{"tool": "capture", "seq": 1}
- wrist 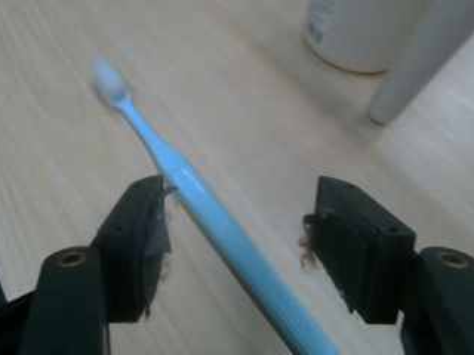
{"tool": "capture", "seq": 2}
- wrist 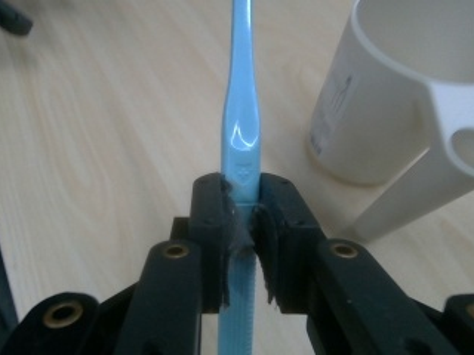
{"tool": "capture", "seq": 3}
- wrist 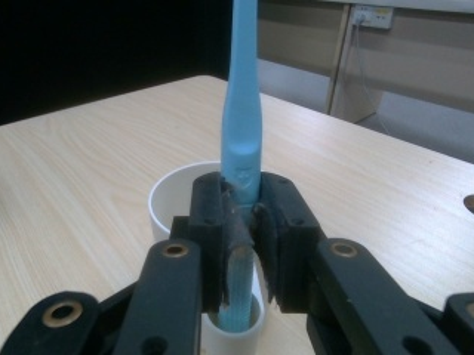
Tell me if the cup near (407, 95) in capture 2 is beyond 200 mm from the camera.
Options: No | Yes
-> No
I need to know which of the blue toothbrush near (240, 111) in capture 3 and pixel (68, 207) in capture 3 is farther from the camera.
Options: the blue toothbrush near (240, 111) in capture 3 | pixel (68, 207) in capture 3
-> pixel (68, 207) in capture 3
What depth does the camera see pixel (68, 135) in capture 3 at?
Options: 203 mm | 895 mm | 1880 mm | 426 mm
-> 426 mm
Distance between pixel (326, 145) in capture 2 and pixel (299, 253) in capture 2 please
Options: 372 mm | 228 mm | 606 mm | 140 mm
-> 140 mm
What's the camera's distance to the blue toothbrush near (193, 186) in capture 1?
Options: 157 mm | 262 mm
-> 157 mm
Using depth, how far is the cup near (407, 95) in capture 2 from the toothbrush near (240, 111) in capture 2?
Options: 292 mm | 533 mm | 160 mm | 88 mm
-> 88 mm
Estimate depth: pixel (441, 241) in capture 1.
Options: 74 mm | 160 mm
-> 160 mm
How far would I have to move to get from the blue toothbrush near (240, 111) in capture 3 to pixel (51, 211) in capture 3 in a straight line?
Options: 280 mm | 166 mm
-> 280 mm
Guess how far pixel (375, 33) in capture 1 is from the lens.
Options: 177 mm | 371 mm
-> 177 mm
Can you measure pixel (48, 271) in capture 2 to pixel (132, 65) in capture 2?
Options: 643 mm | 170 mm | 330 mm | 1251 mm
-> 170 mm
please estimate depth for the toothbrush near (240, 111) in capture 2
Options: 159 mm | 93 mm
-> 93 mm
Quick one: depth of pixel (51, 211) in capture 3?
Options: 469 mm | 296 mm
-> 296 mm
